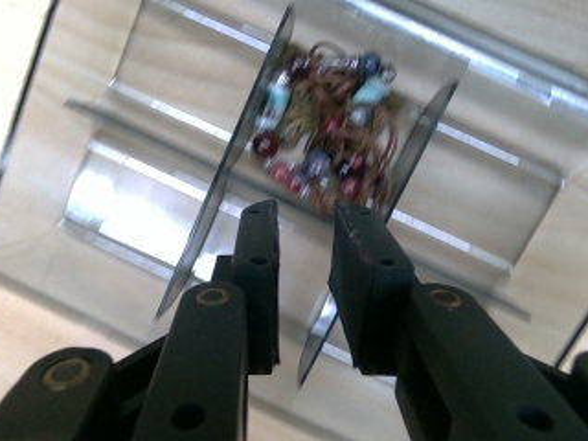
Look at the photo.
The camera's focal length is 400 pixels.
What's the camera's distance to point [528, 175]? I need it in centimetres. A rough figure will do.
16

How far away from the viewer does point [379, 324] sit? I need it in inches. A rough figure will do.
3

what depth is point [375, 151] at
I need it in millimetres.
157

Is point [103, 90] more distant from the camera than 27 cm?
nope

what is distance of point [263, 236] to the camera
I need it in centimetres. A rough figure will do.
9

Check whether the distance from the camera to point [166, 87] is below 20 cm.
yep

